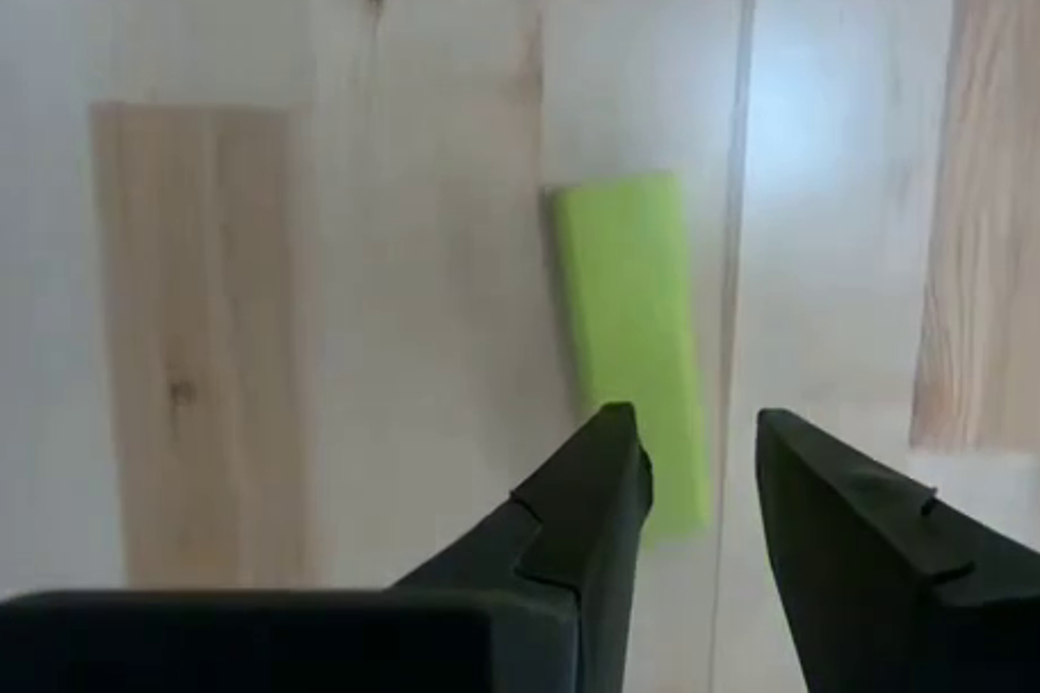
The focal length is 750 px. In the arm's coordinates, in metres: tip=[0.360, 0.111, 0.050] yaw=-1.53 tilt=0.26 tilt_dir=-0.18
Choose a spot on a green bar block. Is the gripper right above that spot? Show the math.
Green bar block: at (630, 340)
Going straight down, the gripper lands at: (671, 374)
Offset right in the picture ≈ -0.008 m
Offset up in the picture ≈ 0.007 m
Picture right, in the arm's axes = (cos(yaw), sin(yaw)) = (cos(-1.53), sin(-1.53)) = (0.041, -0.999)
Picture up, in the arm's axes = (-sin(yaw), cos(yaw)) = (0.999, 0.041)
Move = offset right · picture right + offset up · picture up = -0.008 · (0.041, -0.999) + 0.007 · (0.999, 0.041) = (0.007, 0.008) m
Target = tip + move = (0.360, 0.111) + (0.007, 0.008) = (0.367, 0.119) m
Length of the move = √(0.007² + 0.008²) = 0.011 m
Lined up (within 0.02 m)? 0.011 < 0.02, so yes
